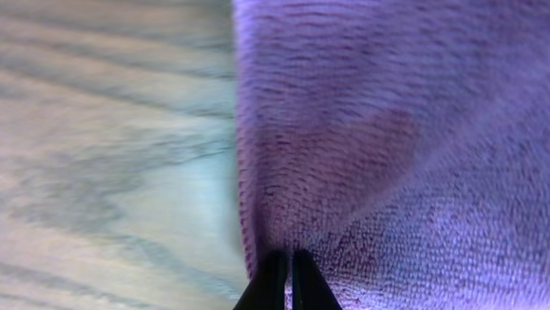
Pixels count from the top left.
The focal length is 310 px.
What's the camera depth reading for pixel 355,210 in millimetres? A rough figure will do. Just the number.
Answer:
84
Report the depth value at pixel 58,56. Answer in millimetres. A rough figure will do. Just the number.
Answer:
83
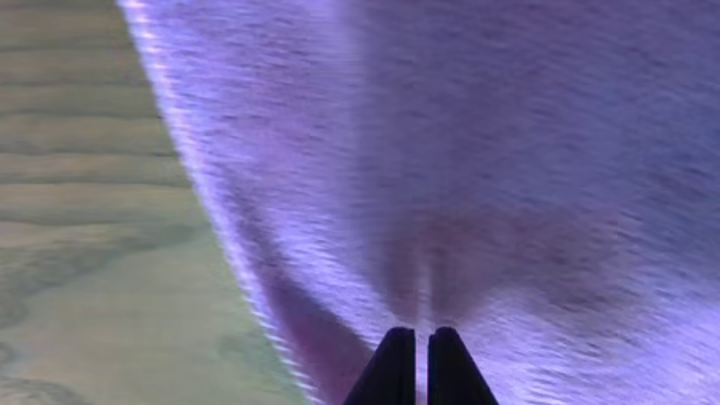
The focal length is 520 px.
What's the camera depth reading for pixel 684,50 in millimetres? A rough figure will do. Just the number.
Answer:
78
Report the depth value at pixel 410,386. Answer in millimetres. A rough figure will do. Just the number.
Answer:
77
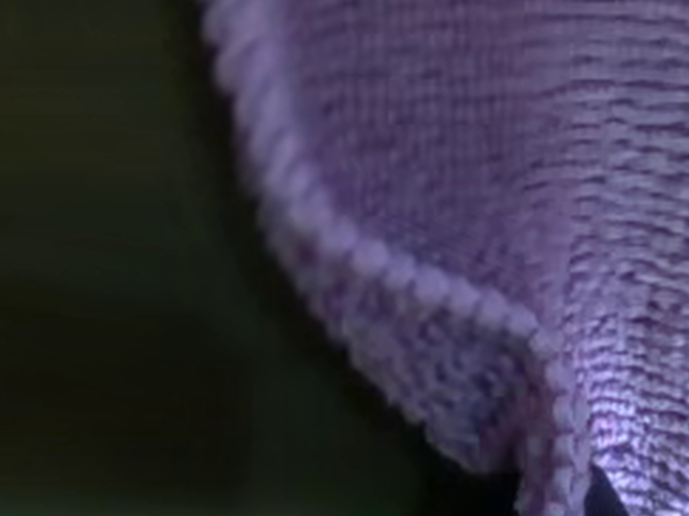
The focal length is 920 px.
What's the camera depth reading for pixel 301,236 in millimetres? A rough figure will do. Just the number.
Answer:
79
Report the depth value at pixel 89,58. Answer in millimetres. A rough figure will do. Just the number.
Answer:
68
